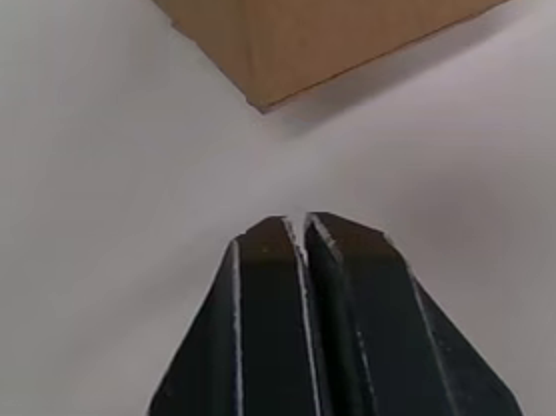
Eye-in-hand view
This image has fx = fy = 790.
Please estimate how far pixel (373, 89) lies from pixel (373, 133). In m, please.
0.013 metres
Estimate the camera's range to pixel (373, 89). In m, please.
0.199 metres
Can you measure pixel (315, 375) to pixel (495, 411) (m)?
0.015 metres
